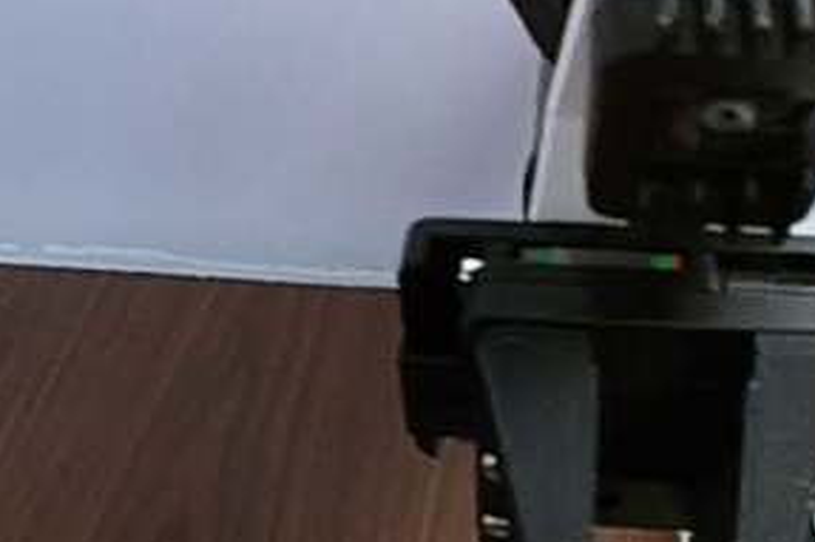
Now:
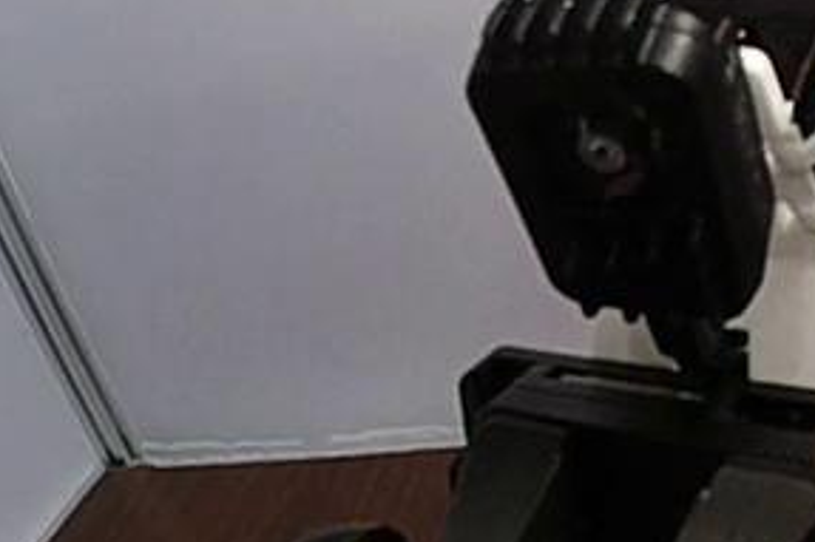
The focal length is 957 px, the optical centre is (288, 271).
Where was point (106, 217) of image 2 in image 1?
out of view
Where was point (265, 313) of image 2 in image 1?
[5, 107]
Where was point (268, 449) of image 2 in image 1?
out of view
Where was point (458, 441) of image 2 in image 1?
[185, 271]
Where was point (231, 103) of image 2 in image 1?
out of view
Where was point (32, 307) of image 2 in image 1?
out of view
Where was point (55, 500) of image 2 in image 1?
out of view
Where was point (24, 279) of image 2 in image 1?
out of view
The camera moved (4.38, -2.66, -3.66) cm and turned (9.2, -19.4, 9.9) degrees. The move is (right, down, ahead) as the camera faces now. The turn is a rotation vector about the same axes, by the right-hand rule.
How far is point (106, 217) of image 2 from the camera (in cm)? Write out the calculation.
Match in image 1: out of view, so can't triangulate
Estimated depth ≈ 85.2 cm
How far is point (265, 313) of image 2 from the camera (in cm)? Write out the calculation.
Match in image 1: (5, 107)
Lens distortion: too large to triangulate
Estimated depth ≈ 83.1 cm
